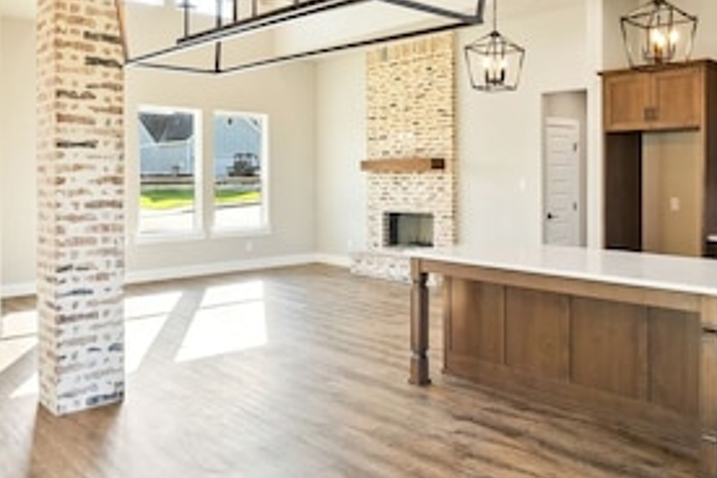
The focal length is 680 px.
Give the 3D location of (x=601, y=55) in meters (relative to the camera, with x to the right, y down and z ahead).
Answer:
(2.39, -1.80, 6.25)

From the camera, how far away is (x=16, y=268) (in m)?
8.75

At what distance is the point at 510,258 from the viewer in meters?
4.22

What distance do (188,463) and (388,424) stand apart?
1.07m

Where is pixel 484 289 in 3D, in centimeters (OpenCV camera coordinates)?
(86, 32, 449)

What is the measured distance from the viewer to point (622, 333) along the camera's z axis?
3714 mm

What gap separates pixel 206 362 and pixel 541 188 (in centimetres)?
413

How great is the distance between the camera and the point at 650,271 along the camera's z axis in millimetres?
3522

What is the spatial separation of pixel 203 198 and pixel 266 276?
1.43 metres

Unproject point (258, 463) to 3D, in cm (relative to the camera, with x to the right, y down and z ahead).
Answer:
(-46, 109, 361)

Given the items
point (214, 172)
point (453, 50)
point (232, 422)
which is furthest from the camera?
point (214, 172)

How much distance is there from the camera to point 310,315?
706 cm

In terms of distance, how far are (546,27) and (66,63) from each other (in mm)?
5102

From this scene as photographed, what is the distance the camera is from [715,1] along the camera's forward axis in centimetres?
587

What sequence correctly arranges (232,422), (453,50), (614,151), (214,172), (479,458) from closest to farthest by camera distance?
(479,458) < (232,422) < (614,151) < (453,50) < (214,172)

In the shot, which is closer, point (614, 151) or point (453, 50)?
point (614, 151)

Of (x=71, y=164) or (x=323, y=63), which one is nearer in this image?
(x=71, y=164)

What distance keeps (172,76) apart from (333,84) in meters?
2.39

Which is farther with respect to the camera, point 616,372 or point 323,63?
point 323,63

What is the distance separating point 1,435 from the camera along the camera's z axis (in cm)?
422

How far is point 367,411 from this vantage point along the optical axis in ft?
14.0

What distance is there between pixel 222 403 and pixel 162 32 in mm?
6249

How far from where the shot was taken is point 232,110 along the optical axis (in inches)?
394
